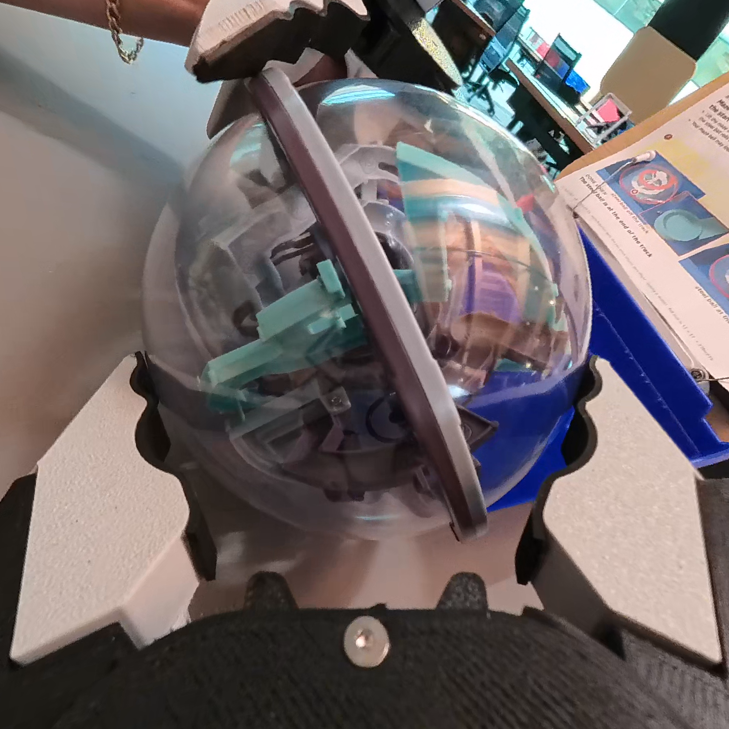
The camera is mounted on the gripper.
- the point at (18, 473) depth from viewpoint: 13.7 cm
- depth at the point at (157, 203): 24.1 cm
- lens-to-point at (468, 555) distance: 22.3 cm
- the point at (157, 203) → the point at (669, 310) length: 40.3 cm
